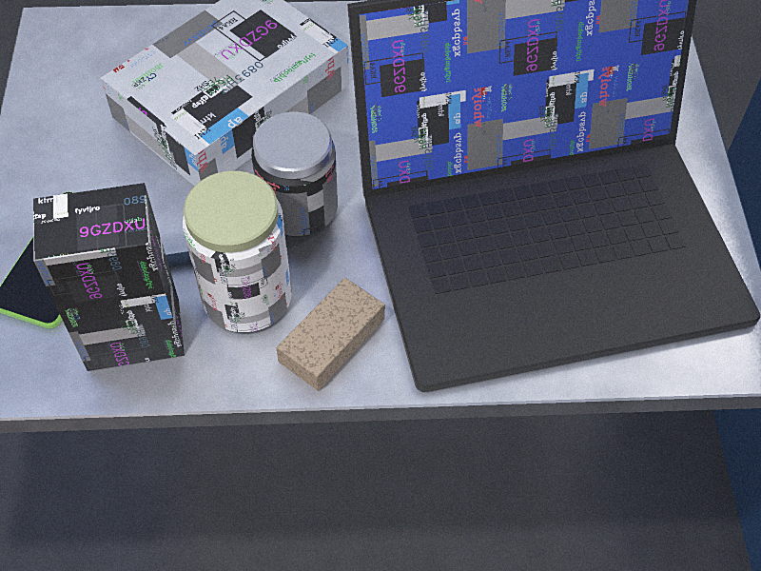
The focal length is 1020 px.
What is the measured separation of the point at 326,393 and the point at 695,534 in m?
0.813

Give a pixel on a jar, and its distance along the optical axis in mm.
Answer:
(298, 169), 968 mm

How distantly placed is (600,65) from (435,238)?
0.792ft

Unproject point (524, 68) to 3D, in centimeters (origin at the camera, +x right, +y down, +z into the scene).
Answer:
(14.3, -21.5, 101.5)

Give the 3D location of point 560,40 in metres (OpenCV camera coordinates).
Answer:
(0.177, -0.241, 1.004)

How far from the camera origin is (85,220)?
2.740ft

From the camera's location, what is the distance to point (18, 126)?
1.136 meters

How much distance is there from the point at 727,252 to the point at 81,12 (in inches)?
31.41

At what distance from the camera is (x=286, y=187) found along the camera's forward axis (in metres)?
0.984

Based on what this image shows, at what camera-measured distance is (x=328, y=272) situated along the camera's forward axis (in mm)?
1033

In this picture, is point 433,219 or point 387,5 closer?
point 387,5

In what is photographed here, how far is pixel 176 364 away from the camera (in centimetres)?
97.3

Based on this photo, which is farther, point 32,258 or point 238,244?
point 32,258

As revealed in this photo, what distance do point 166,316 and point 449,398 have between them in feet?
0.888

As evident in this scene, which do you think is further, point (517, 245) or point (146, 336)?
point (517, 245)

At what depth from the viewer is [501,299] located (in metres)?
1.003

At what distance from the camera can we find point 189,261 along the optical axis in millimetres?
1029

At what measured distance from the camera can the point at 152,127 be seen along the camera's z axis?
107.0cm
